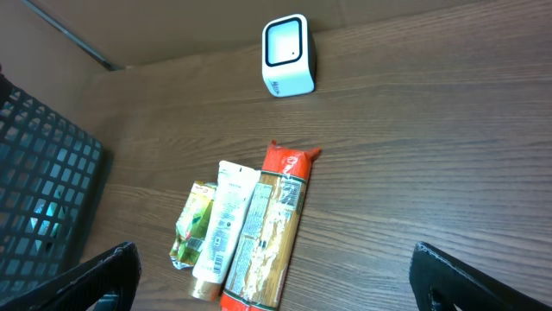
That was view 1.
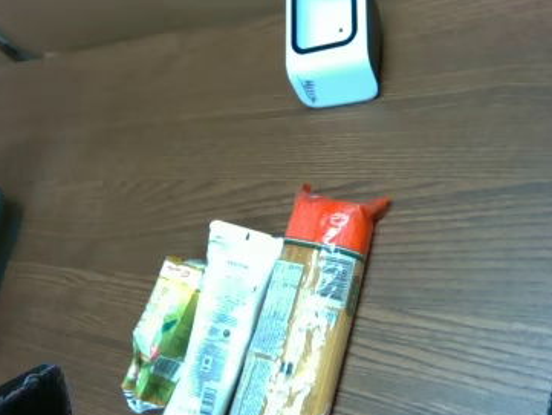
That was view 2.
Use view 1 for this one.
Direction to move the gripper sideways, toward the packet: left.
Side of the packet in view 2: left.
